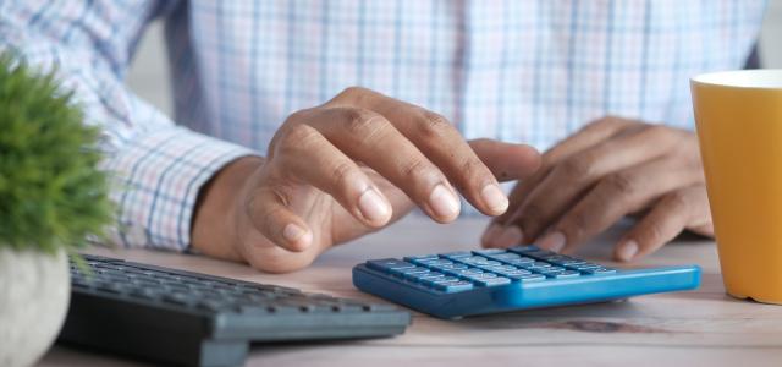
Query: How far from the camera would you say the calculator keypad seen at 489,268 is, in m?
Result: Depth: 0.858 m.
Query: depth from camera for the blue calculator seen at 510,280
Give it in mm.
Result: Maybe 816 mm.
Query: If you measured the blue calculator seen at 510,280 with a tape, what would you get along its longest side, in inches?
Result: Estimated 6.0 in.
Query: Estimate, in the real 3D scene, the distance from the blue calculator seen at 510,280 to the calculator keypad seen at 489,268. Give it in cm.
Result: That's roughly 4.2 cm.
